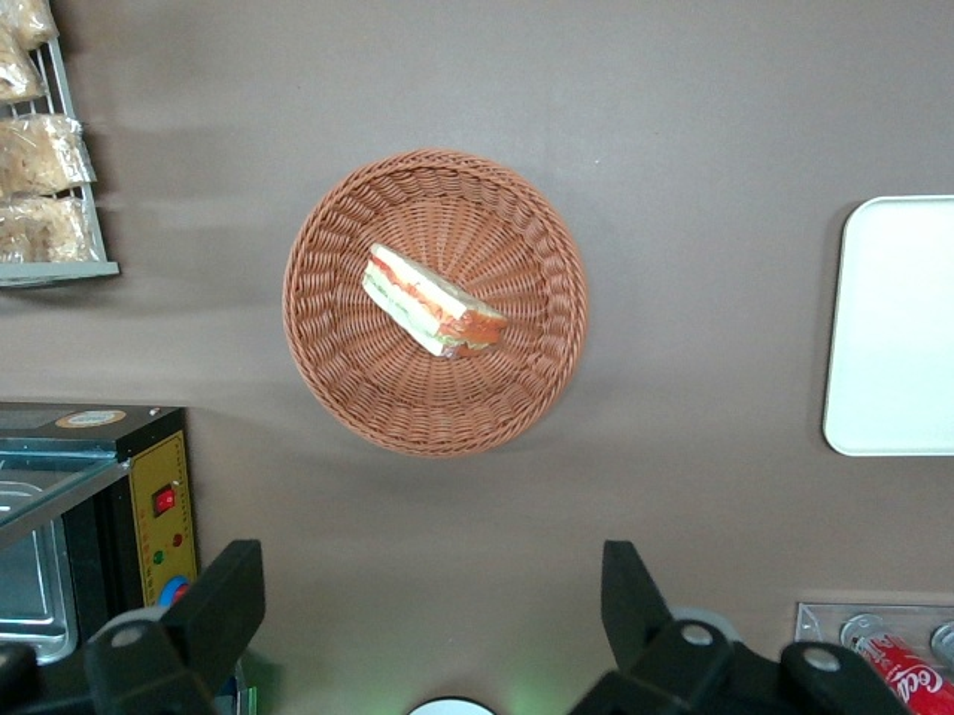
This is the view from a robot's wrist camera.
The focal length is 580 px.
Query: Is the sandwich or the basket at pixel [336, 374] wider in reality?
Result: basket
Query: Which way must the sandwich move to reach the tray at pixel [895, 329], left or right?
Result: right
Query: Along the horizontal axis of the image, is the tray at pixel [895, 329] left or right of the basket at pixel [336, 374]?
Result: right
